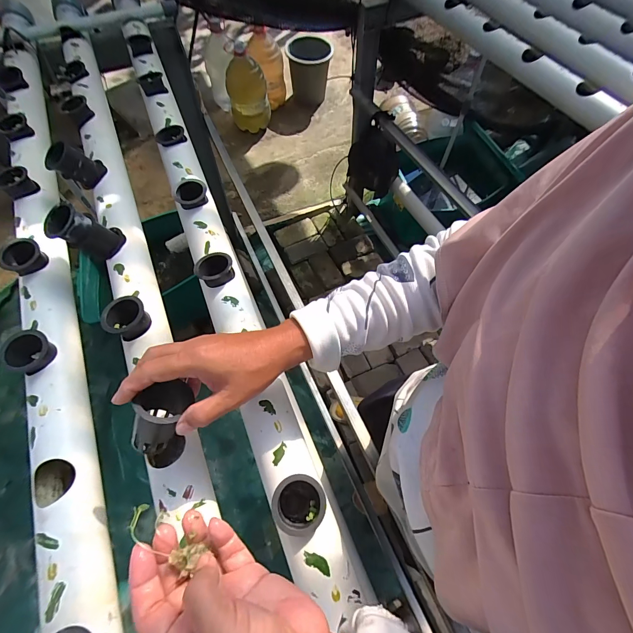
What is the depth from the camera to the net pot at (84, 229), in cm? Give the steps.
Edge pixels: (47, 214), (119, 251)
Real span across the line of sight ≈ 11.0 cm
Span in the image = √((119 - 47)² + (251 - 214)²) = 81 px
Focal length ≈ 330 px
Depth = focal length × real span / span in the image = 330 × 11.0 / 81 = 44.8 cm
